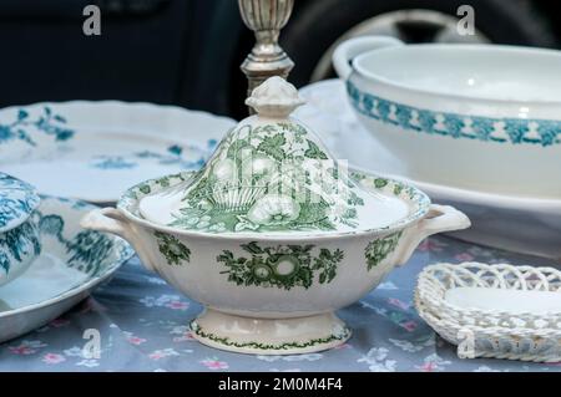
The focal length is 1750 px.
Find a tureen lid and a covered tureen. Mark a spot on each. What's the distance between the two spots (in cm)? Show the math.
Tureen lid: at (271, 182), depth ≈ 129.3 cm
Covered tureen: at (273, 230), depth ≈ 125.9 cm
Offset in the image plane ≈ 3.5 cm
Depth offset = 129.3 − 125.9 = 3.4 cm
Distance = √(offset in the image plane² + depth offset²) = √(3.5² + 3.4²) = 4.9 cm
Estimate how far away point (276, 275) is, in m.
1.253
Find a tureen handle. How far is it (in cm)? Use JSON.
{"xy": [357, 50], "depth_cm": 189.5}
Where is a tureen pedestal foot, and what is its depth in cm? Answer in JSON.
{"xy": [269, 332], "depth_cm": 129.3}
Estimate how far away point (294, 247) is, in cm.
124.7
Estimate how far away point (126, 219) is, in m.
1.293
